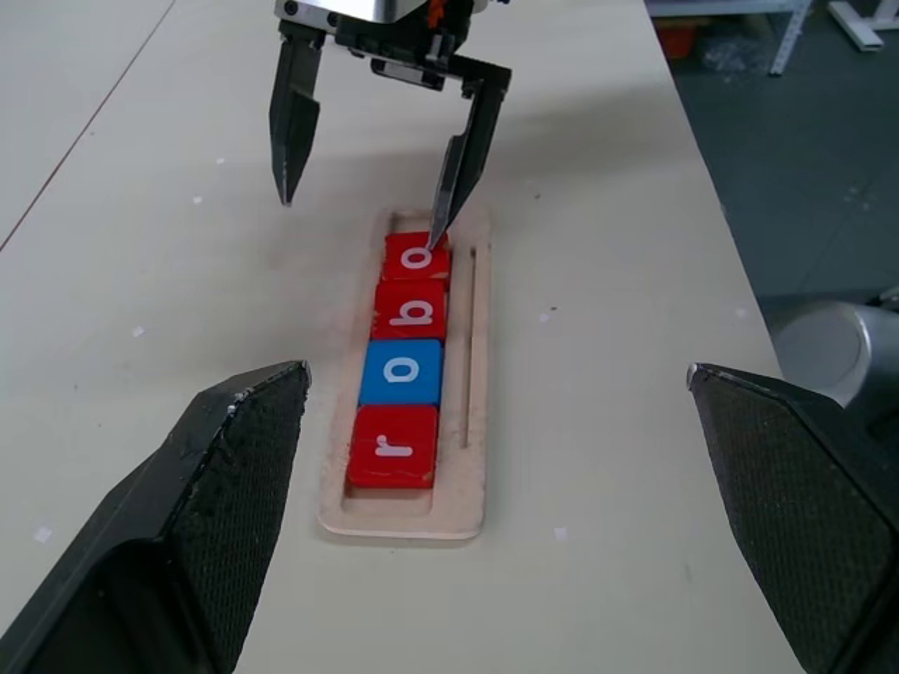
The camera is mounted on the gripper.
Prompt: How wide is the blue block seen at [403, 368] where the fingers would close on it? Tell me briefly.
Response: About 3.0 centimeters, judging by the image.

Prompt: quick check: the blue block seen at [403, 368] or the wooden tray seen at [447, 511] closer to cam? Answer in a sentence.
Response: The closer one is the wooden tray.

